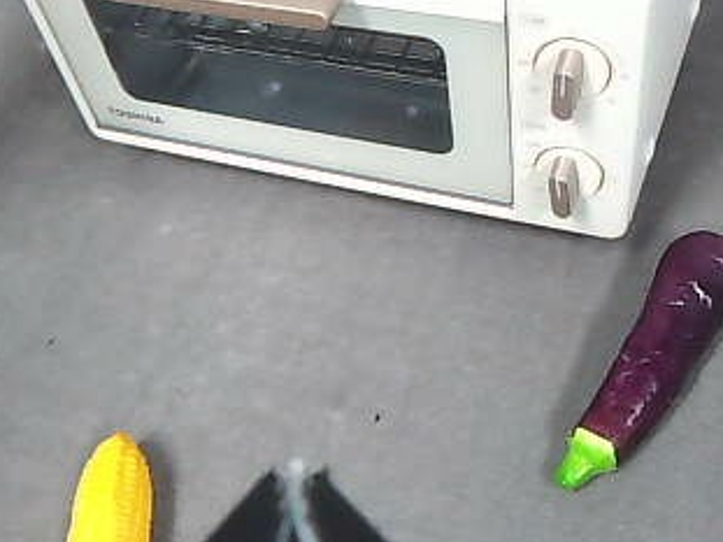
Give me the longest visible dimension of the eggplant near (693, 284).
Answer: 14.9 centimeters.
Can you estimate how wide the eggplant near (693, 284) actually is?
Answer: 3.7 centimeters.
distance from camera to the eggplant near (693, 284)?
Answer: 55.3 centimeters.
